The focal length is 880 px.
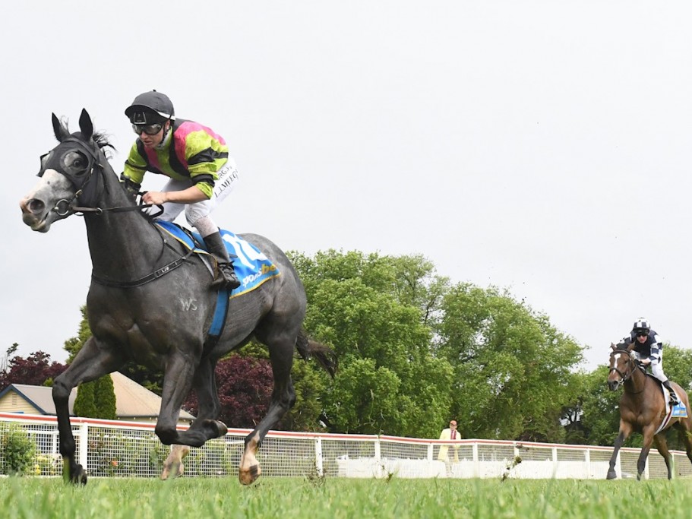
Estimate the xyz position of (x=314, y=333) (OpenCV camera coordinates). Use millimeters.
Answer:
(-1637, 3915, 46201)

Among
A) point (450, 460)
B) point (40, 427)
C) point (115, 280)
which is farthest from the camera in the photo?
point (450, 460)

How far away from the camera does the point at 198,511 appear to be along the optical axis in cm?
299

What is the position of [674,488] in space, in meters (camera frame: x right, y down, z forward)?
(1.60, 1.12, 4.27)

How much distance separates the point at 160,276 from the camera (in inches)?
237

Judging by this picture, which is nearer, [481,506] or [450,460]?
[481,506]

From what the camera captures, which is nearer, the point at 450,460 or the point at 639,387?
the point at 639,387

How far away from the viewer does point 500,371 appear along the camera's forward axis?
53.6 metres

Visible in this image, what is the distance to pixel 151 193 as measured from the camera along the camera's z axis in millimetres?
6264

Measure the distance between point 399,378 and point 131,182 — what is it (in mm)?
40145

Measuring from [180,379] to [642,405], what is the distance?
10.9 meters

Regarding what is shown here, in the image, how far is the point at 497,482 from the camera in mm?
5661

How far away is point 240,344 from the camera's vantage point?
7.23 m

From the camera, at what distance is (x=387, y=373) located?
44.2 metres

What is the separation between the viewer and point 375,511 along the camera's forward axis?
3.07m

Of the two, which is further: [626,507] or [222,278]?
[222,278]

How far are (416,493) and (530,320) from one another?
53.6m

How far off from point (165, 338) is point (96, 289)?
58 cm

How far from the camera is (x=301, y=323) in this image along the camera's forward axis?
7.80 meters

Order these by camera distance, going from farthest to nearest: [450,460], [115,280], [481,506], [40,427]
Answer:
[450,460] > [40,427] > [115,280] > [481,506]

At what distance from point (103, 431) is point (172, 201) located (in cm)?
868

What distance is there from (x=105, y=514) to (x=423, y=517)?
0.96 metres

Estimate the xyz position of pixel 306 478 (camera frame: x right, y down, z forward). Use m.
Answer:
(-0.40, 2.23, 8.96)
